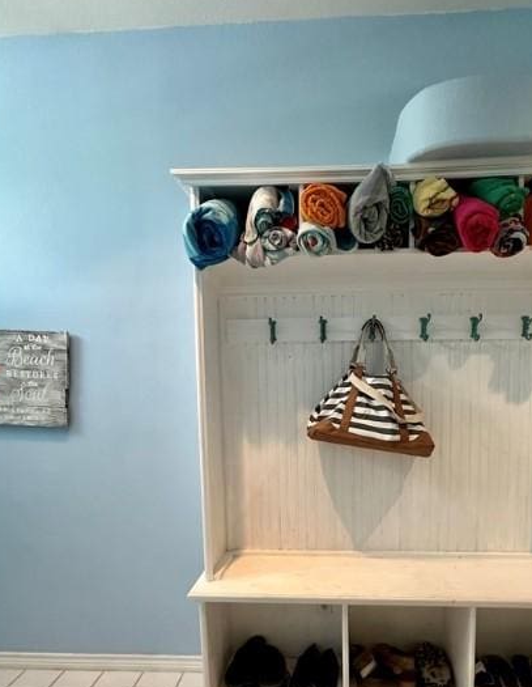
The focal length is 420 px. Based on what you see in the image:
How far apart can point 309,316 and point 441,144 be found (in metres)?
0.68

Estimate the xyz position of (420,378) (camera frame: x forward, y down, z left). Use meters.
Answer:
(1.52, 0.14, -0.58)

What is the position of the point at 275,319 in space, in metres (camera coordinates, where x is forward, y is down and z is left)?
(1.62, -0.07, -0.04)

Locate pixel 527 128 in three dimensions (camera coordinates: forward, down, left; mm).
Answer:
(1164, -568, -711)

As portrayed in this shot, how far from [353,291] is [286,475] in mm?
738

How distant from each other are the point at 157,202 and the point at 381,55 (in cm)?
96

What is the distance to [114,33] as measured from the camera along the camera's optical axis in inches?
70.9

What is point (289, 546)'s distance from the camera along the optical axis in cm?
155

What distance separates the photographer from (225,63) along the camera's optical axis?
1723 mm

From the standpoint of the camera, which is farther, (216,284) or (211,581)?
(216,284)

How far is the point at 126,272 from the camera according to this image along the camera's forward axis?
1.74 meters

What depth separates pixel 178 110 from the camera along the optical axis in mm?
1743

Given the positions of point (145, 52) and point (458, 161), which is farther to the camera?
point (145, 52)

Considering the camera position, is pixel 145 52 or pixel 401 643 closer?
pixel 401 643

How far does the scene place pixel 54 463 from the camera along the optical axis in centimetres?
174

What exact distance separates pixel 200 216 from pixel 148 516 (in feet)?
3.70

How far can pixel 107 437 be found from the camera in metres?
1.71

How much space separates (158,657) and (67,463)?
855 mm

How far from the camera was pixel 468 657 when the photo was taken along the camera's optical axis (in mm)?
1140

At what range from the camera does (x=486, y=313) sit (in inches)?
58.9

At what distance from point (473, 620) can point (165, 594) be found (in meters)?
1.15
